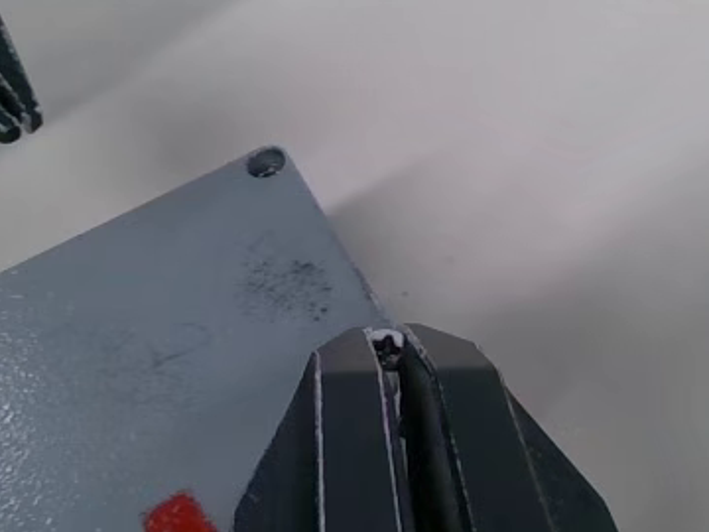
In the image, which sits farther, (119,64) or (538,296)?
(119,64)

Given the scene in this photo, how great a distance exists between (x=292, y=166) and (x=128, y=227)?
0.108 ft

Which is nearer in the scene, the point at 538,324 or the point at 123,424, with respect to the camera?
the point at 123,424

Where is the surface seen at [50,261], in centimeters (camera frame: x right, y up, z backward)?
(-5.7, 0.1, -14.2)

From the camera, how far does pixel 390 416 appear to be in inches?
2.90

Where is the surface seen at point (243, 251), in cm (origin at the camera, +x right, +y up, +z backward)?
(-2.0, 0.3, -13.6)

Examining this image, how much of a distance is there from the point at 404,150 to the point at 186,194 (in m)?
0.09

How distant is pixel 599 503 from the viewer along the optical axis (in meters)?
0.07

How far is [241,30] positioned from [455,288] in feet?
0.43

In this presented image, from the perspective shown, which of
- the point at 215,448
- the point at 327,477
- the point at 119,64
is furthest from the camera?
the point at 119,64

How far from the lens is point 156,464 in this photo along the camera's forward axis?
0.11 metres

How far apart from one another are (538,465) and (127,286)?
8.9 centimetres

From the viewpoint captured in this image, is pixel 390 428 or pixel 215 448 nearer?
pixel 390 428

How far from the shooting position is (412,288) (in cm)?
19.8

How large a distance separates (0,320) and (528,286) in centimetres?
11.9

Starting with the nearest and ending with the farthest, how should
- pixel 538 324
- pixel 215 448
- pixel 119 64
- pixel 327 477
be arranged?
1. pixel 327 477
2. pixel 215 448
3. pixel 538 324
4. pixel 119 64

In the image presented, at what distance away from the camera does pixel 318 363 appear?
0.08m

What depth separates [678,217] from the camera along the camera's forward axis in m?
0.19

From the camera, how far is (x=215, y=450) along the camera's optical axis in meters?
0.11

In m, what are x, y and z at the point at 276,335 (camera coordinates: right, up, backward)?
(-0.013, -0.011, -0.124)

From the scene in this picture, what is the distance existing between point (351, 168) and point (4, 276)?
0.11 m

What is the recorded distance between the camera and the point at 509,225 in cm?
20.1

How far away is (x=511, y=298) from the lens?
0.622 ft
